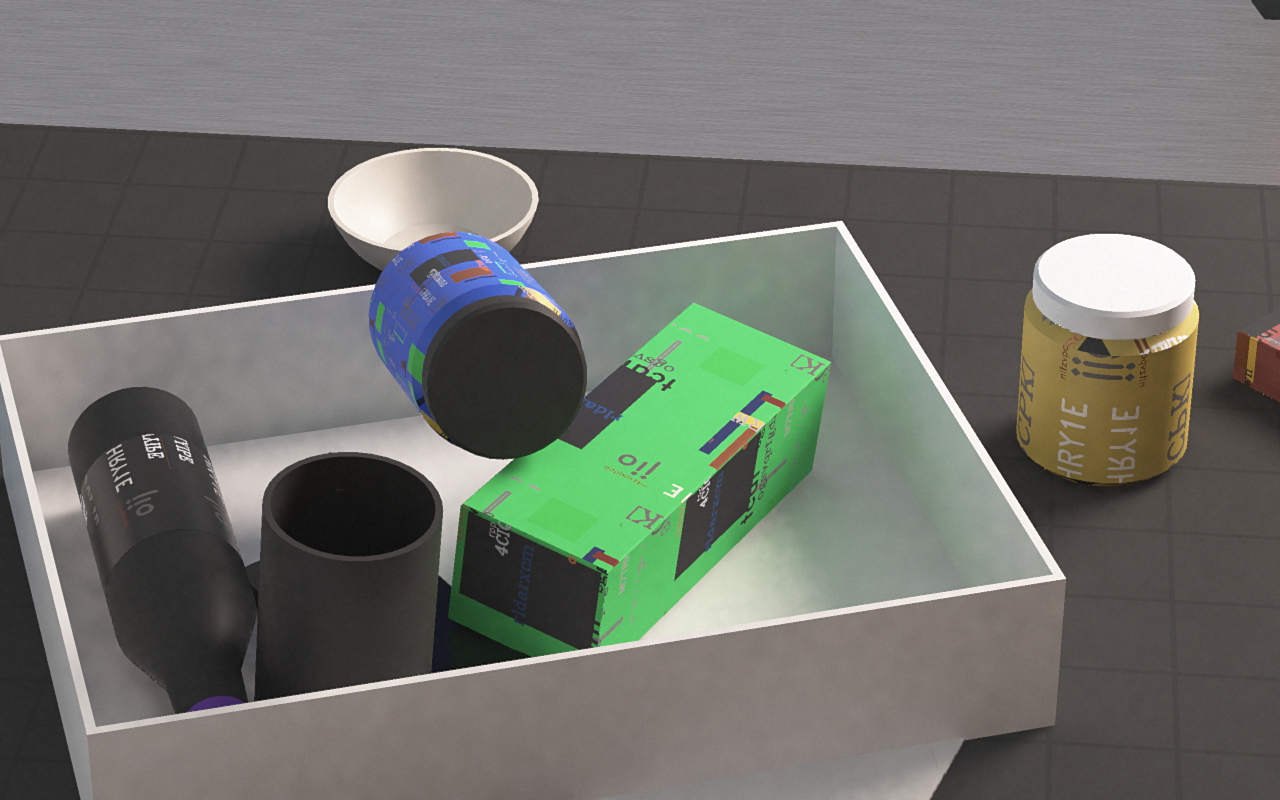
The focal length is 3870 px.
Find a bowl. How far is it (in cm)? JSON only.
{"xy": [430, 200], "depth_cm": 196.3}
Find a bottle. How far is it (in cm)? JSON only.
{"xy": [164, 545], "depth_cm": 161.8}
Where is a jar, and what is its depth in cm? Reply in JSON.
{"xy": [478, 346], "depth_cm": 162.1}
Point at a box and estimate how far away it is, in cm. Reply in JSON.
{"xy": [639, 489], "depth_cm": 164.2}
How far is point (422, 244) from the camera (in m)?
1.72
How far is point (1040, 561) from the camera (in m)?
1.59
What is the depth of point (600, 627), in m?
1.61
